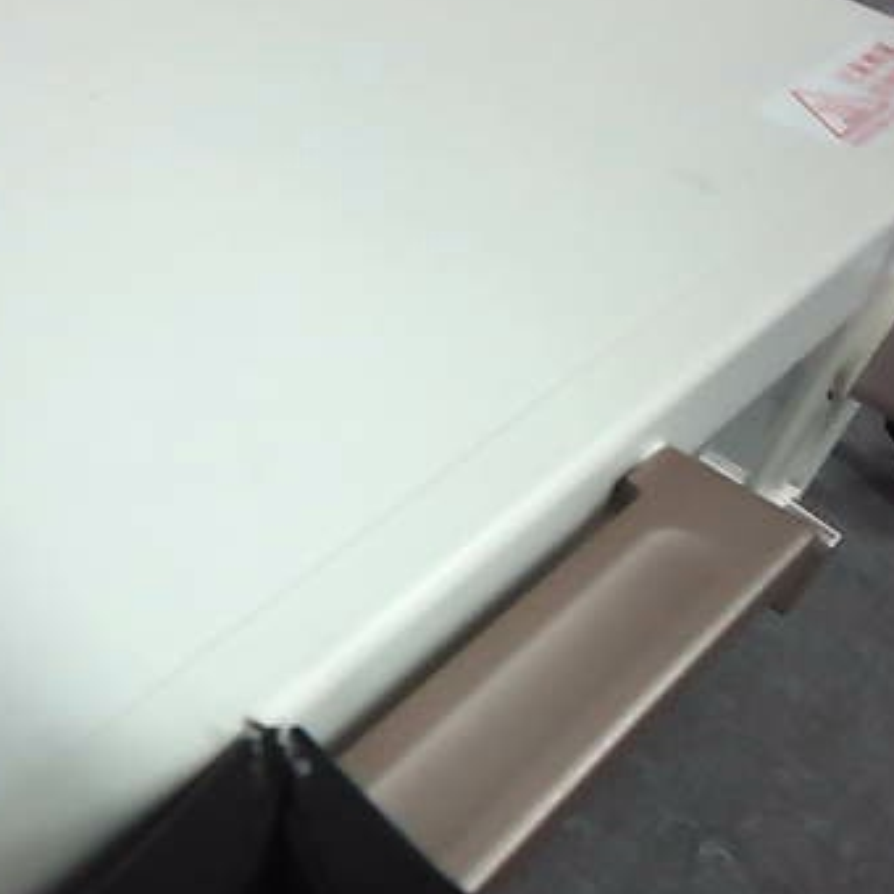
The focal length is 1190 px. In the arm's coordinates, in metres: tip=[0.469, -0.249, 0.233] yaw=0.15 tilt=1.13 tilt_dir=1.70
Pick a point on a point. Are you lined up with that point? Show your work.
Point: pixel (280, 750)
Spot straight below the gripper: (284, 836)
Error right in the picture ≈ -0.001 m
Error up in the picture ≈ 0.003 m
Picture right, in the arm's axes = (cos(yaw), sin(yaw)) = (cos(0.15), sin(0.15)) = (0.989, 0.149)
Picture up, in the arm's axes = (-sin(yaw), cos(yaw)) = (-0.149, 0.989)
Move = error right × picture right + error up × picture up = -0.001 × (0.989, 0.149) + 0.003 × (-0.149, 0.989) = (-0.001, 0.003) m
Goal = tip + move = (0.469, -0.249) + (-0.001, 0.003) = (0.468, -0.246) m
Distance to move = √((-0.001)² + 0.003²) = 0.003 m
Lined up (within 0.02 m)? 0.003 < 0.02, so yes
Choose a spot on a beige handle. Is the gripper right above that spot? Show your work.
Beige handle: pixel (574, 658)
Spot straight below the gripper: (284, 836)
Error right in the picture ≈ 0.041 m
Error up in the picture ≈ 0.035 m
Picture right, in the arm's axes = (cos(yaw), sin(yaw)) = (cos(0.15), sin(0.15)) = (0.989, 0.149)
Picture up, in the arm's axes = (-sin(yaw), cos(yaw)) = (-0.149, 0.989)
Move = error right × picture right + error up × picture up = 0.041 × (0.989, 0.149) + 0.035 × (-0.149, 0.989) = (0.035, 0.041) m
Goal = tip + move = (0.469, -0.249) + (0.035, 0.041) = (0.504, -0.208) m
Distance to move = √(0.035² + 0.041²) = 0.054 m
Lined up (within 0.02 m)? 0.054 ≥ 0.02, so no
